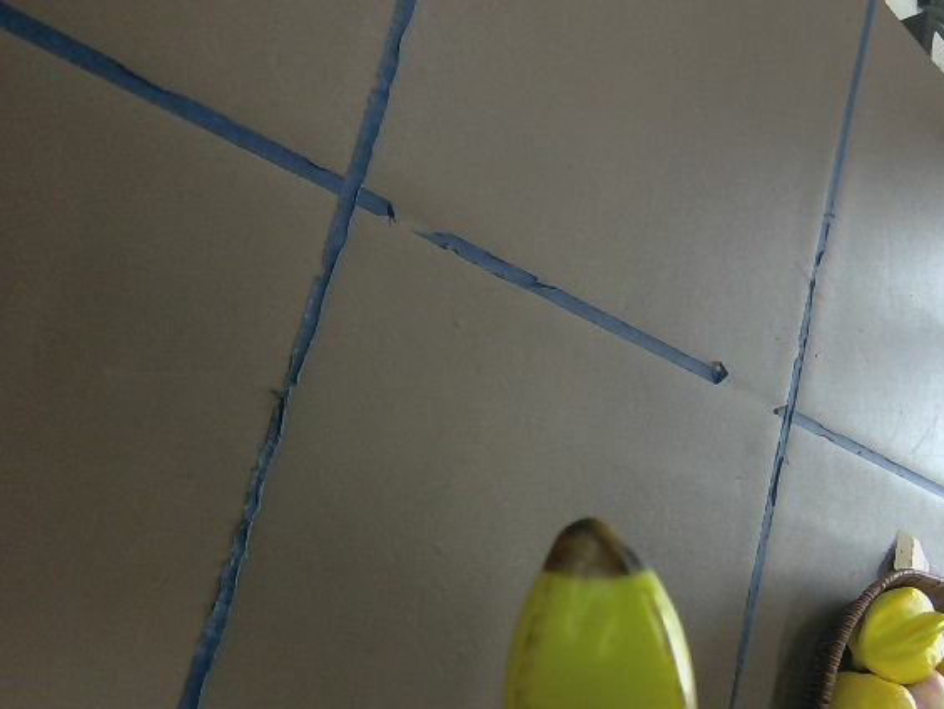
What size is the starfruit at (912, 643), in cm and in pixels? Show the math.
Physical size: about 7.3 cm
Opposite edges: (866, 615), (939, 660)
Size in the image = sqrt((939 - 866)^2 + (660 - 615)^2) = 86 px
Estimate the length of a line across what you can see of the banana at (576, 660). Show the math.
Physical size: about 6.4 cm
Opposite edges: (510, 660), (689, 660)
Size in the image = 689 - 510 = 179 px
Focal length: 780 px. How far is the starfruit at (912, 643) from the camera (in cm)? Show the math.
Depth = focal length * physical size / size in the image = 780 * 7.3 / 86 = 66.2 cm
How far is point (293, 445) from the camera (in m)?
0.377
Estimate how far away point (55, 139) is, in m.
0.314
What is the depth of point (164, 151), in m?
0.339
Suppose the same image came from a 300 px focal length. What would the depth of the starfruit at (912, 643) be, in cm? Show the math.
Depth = focal length * physical size / size in the image = 300 * 7.3 / 86 = 25.5 cm
